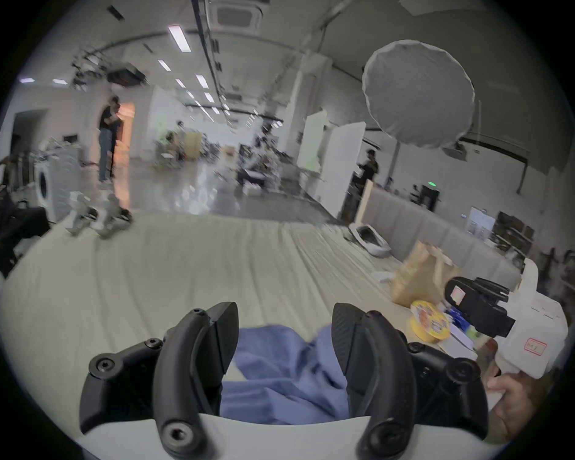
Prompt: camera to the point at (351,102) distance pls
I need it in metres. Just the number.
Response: 5.644

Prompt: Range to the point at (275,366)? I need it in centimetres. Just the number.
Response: 29.2

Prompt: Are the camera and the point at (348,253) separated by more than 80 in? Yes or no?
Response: No.

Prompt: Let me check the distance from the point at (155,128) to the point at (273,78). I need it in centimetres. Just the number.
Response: 493.4

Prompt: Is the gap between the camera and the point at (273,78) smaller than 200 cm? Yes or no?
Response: No.

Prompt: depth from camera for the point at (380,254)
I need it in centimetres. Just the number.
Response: 89.1

